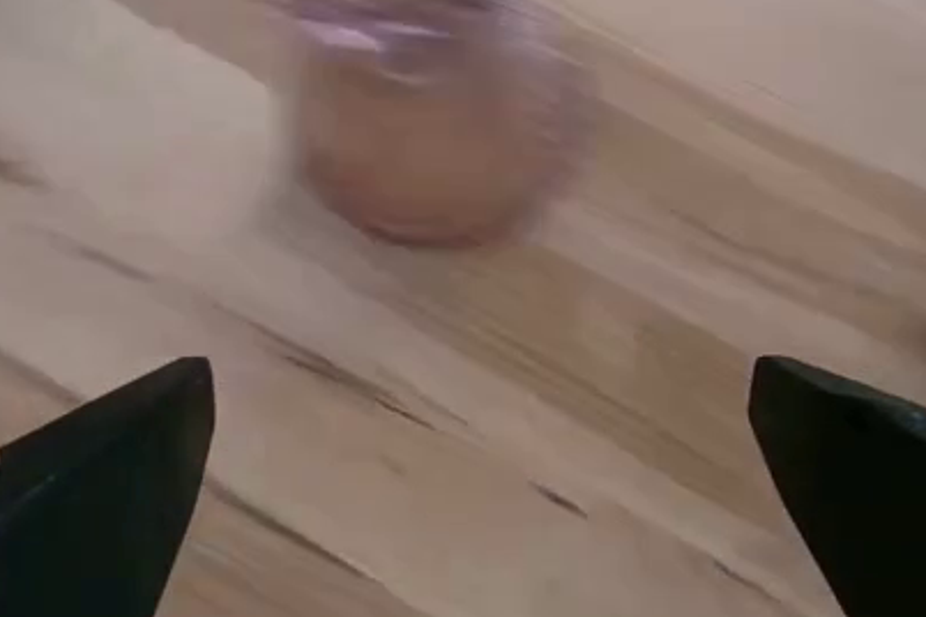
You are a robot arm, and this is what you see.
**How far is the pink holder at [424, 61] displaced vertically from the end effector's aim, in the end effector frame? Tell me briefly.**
A correction of 3.6 cm up.

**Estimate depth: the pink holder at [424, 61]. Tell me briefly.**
About 18.5 cm from the camera.

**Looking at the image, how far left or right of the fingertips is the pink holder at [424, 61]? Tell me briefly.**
Close to 1.1 cm to the left.

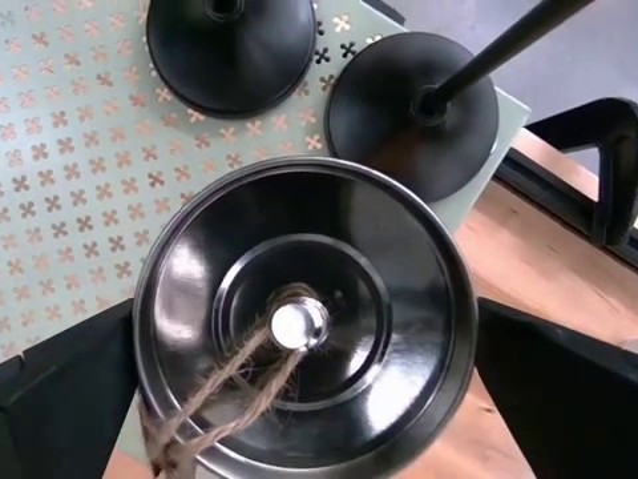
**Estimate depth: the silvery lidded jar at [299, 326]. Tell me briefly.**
About 8.6 cm from the camera.

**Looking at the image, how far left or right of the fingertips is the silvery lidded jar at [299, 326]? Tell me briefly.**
Close to 0.5 cm to the left.

